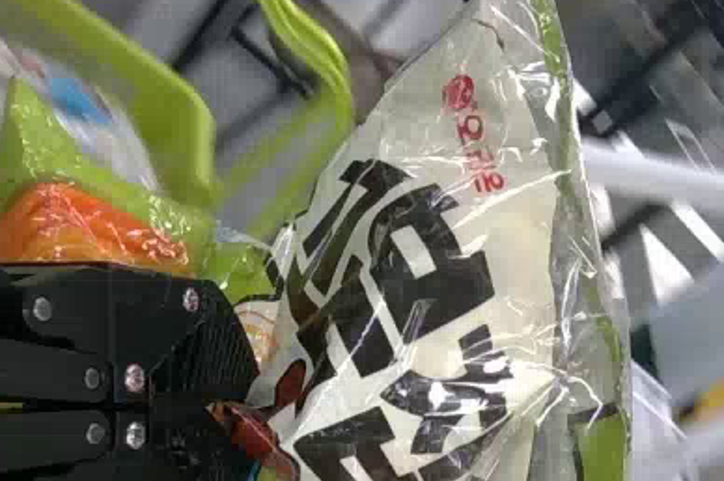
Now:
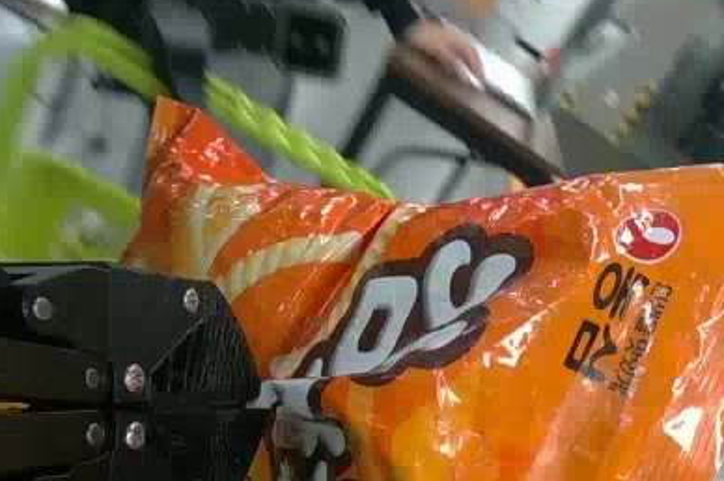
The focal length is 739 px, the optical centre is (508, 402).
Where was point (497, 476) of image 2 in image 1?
hidden
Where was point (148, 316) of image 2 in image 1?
on the gripper
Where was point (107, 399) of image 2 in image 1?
on the gripper
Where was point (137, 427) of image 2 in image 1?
on the gripper
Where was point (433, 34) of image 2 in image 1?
out of view
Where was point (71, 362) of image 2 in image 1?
on the gripper
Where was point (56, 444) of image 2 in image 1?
on the gripper
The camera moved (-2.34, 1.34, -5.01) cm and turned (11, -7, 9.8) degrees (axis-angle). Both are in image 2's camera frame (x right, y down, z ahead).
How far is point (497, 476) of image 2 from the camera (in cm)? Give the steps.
In image 1: hidden, so can't triangulate
Depth ~ 14.0 cm
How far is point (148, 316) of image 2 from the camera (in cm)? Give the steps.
In image 1: it moves with the camera, so can't triangulate
Depth ~ 13.3 cm
